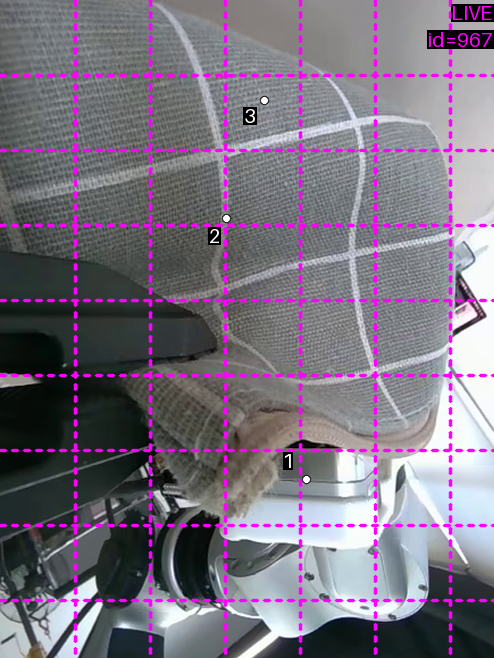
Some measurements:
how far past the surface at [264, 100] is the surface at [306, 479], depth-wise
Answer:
2.4 cm.
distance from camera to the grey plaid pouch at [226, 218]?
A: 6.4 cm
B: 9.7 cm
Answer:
B
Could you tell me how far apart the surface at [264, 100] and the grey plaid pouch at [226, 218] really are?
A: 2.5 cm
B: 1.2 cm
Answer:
A
